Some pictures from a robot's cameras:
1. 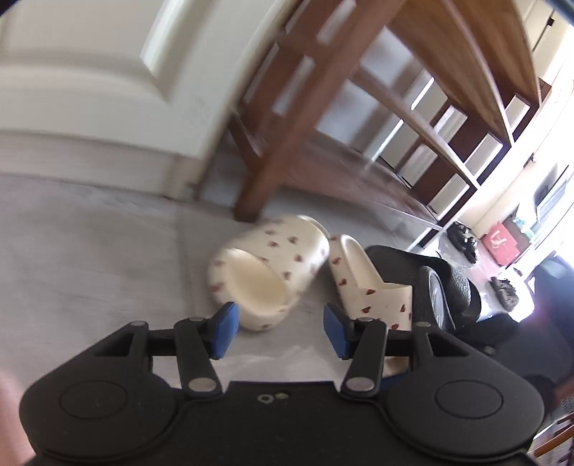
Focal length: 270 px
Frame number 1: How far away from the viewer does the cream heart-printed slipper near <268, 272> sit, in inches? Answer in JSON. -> {"result_in": 11}
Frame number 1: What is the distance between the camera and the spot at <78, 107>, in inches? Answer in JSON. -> {"result_in": 7}
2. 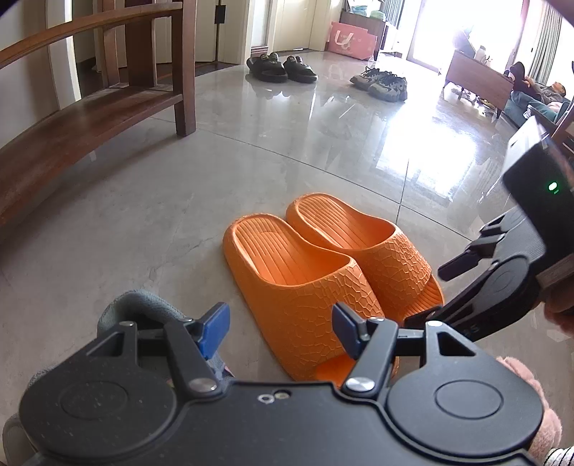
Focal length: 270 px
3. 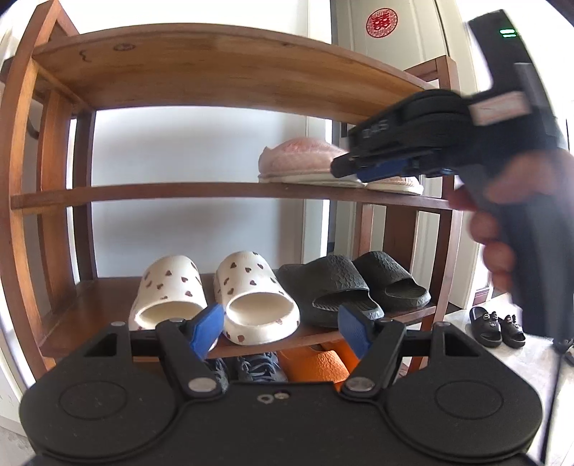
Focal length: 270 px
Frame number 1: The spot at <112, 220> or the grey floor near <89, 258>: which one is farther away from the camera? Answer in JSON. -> {"result": "spot at <112, 220>"}
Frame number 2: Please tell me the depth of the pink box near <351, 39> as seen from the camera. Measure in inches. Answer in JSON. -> {"result_in": 60}
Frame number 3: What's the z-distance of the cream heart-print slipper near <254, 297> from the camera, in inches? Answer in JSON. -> {"result_in": 13}
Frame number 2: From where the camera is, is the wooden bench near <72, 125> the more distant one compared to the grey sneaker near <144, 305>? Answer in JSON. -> {"result": true}
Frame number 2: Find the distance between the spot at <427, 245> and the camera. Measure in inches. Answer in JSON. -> {"result_in": 14}
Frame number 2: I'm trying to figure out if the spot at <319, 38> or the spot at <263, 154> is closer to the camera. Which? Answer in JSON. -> {"result": "spot at <263, 154>"}
